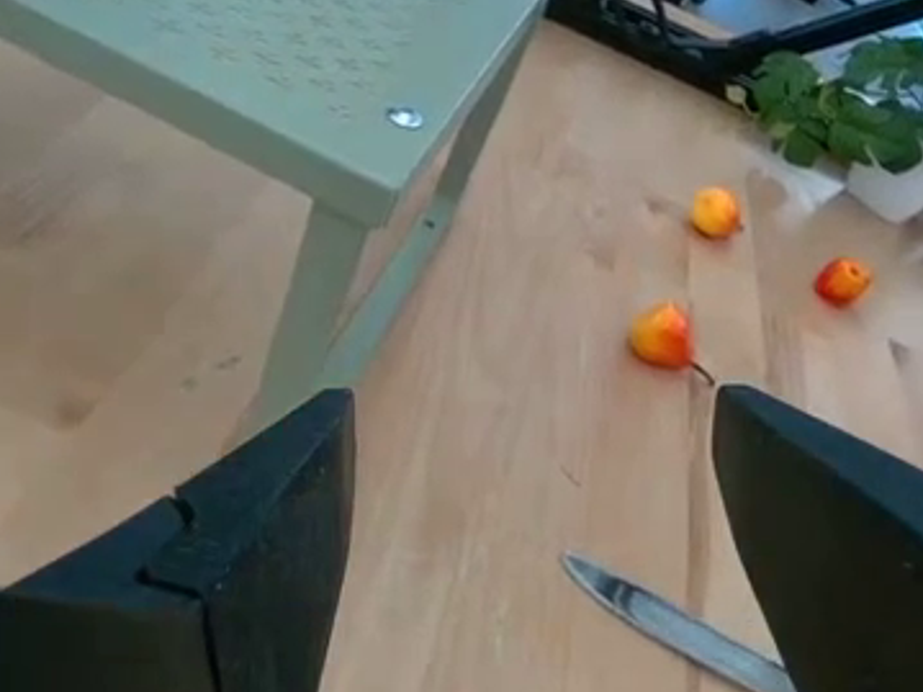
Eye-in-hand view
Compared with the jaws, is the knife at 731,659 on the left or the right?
right
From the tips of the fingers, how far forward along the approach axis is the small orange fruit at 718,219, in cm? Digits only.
40.4
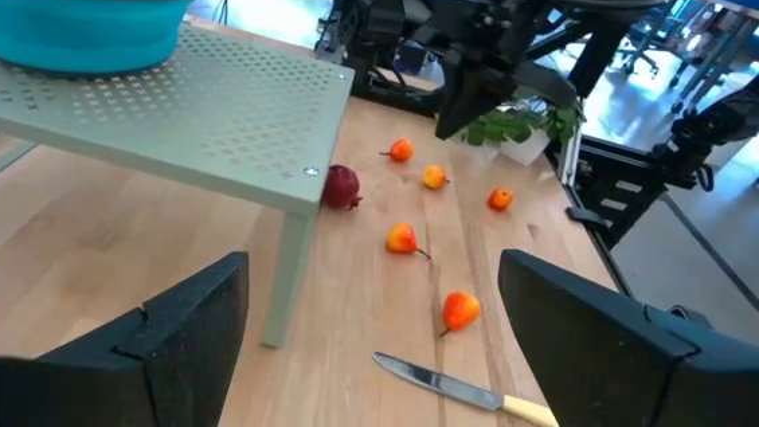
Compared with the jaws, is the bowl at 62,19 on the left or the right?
left
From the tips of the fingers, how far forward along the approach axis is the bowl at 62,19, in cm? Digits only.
17.0
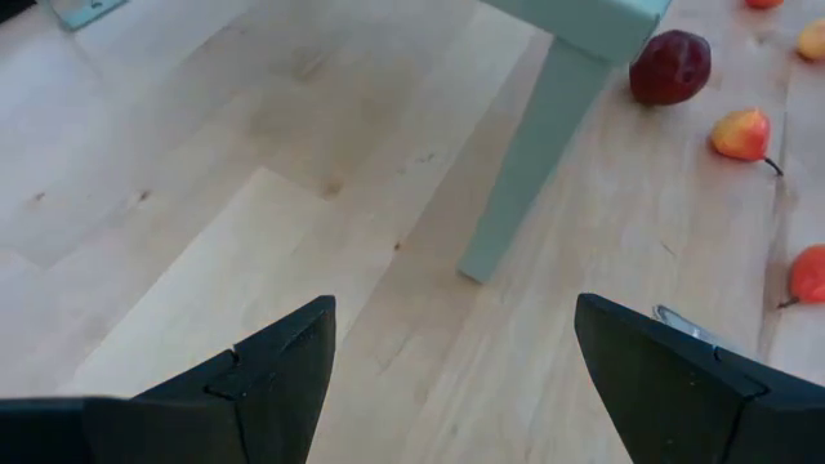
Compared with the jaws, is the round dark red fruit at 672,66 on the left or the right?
right
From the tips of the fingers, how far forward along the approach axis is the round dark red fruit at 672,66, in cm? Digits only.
18.4
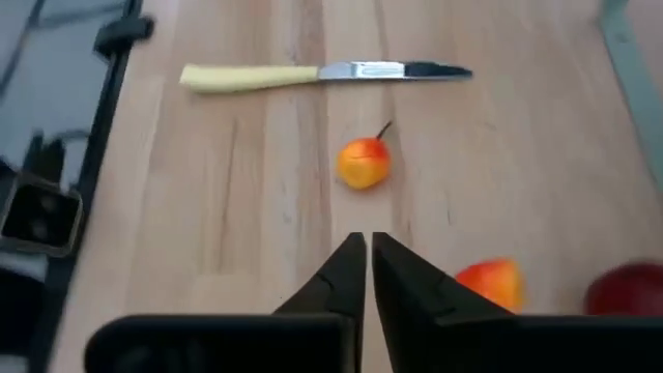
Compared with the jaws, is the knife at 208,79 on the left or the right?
left
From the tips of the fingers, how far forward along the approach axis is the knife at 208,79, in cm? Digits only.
17.1
